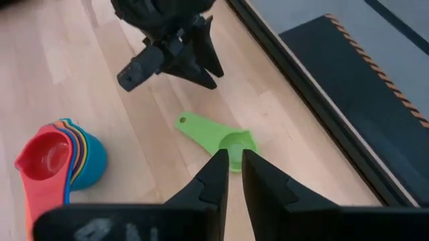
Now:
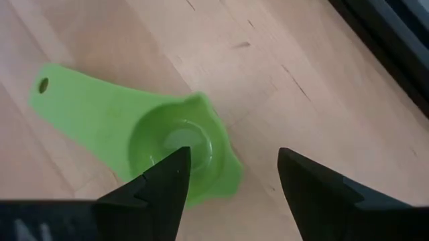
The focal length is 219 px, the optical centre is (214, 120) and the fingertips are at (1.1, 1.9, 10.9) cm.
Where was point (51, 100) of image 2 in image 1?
[187, 126]
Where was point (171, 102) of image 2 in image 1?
[237, 131]
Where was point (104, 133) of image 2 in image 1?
[209, 140]
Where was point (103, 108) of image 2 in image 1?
[209, 131]
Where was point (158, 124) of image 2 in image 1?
[229, 140]
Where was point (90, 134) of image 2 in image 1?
[203, 140]
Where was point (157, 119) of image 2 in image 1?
[229, 138]
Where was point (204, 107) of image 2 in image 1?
[250, 135]
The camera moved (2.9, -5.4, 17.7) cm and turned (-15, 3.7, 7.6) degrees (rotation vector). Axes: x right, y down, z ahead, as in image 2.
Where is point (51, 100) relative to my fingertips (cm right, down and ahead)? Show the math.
Same point in image 1: (187, 126)
Lens distortion: small
With the camera's turn undone = (187, 126) rotated by (15, -3.7, -7.6) degrees = (169, 72)
Disparity in x = 169 - 51 = 118 px
Pixels from centre = 169 - 214 = -45 px
Depth = (focal length · move right - pixels from centre · move ahead) / disparity = (219 · 2.9 - (-45) · 17.7) / 118 = (635.1 - (-796.5)) / 118 = 1431.6 / 118 = 12.1 cm
Right of the camera = (x - centre x) · depth / focal length = (51 - 214) · 12.1 / 219 = -9.0 cm
Down from the camera = (y - centre y) · depth / focal length = (100 - 120) · 12.1 / 219 = -1.1 cm
Offset = (right, down, depth) - fingertips = (-9.0, -1.1, 12.1) - (1.1, 1.9, 10.9) = (-10.1, -3.0, 1.2) cm
Is that point where the fingertips would close? no
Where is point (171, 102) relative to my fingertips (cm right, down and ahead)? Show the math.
Same point in image 1: (237, 131)
Lens distortion: small
With the camera's turn undone = (237, 131) rotated by (15, -3.7, -7.6) degrees = (221, 71)
Disparity in x = 221 - 171 = 50 px
Pixels from centre = 221 - 214 = 7 px
Depth = (focal length · move right - pixels from centre · move ahead) / disparity = (219 · 2.9 - 7 · 17.7) / 50 = (635.1 - 123.9) / 50 = 511.2 / 50 = 10.2 cm
Right of the camera = (x - centre x) · depth / focal length = (171 - 214) · 10.2 / 219 = -2.0 cm
Down from the camera = (y - centre y) · depth / focal length = (102 - 120) · 10.2 / 219 = -0.8 cm
Offset = (right, down, depth) - fingertips = (-2.0, -0.8, 10.2) - (1.1, 1.9, 10.9) = (-3.1, -2.7, -0.7) cm
Is that point where the fingertips would close? no
